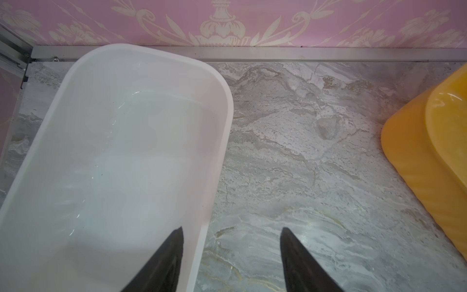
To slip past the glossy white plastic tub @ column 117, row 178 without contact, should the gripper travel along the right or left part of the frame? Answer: right
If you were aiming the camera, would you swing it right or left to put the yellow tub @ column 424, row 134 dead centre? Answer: right
